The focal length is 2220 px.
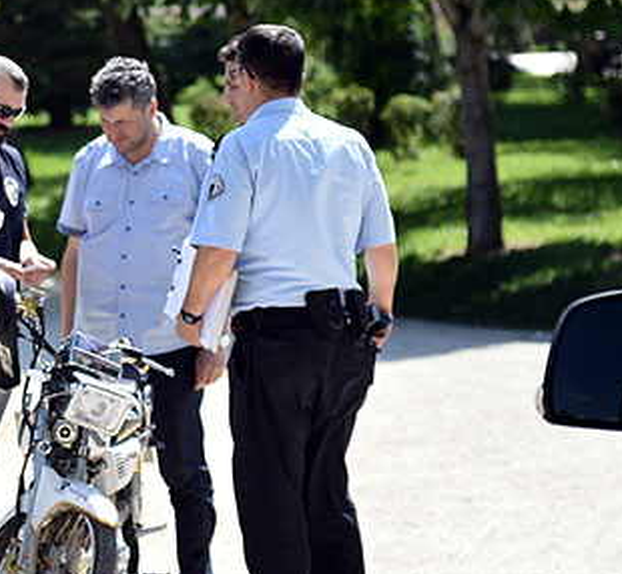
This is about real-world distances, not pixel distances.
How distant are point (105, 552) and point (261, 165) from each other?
1.27m

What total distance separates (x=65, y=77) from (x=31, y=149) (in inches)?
72.8

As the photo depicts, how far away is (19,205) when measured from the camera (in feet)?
26.0

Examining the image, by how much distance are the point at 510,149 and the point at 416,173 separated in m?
3.50

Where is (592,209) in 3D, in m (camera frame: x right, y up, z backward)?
(2.92, 0.80, -23.12)

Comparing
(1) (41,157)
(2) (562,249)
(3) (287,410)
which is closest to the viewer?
(3) (287,410)

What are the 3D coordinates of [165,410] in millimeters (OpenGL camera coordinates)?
(-528, -448, -8035)

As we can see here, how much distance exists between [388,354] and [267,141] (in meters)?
9.12

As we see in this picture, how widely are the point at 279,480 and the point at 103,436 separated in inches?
24.0

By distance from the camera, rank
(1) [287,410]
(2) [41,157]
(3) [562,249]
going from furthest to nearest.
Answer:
(2) [41,157] > (3) [562,249] > (1) [287,410]

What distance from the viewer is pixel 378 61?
109ft

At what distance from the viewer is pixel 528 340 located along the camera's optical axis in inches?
653

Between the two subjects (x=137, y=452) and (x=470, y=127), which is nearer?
(x=137, y=452)

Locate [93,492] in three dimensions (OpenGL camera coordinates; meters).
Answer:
(-0.67, -0.63, -6.82)

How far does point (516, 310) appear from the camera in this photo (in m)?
17.6

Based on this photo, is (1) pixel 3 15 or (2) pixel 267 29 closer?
(2) pixel 267 29

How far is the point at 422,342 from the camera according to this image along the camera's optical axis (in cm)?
1654

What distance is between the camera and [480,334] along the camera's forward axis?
55.8ft

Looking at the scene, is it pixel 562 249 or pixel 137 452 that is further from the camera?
pixel 562 249

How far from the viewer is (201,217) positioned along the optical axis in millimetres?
6791

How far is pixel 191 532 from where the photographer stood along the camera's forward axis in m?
8.10

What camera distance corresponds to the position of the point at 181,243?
318 inches

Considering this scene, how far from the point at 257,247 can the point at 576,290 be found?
36.9 feet
